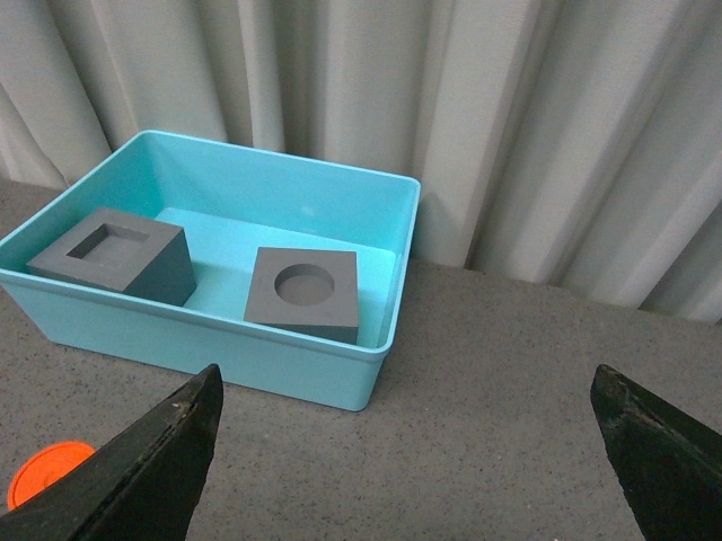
[request] how far forward along the approach axis is the square-recess cube located at (121,253) relative to the finger tips
Give it in centimetres. Return JSON.
[reply] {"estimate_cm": 27.9}
[request] Sideways adjustment for the square-recess cube located at (121,253) (centimetres)? Return JSON. Count left as positive.
[reply] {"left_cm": 22.4}
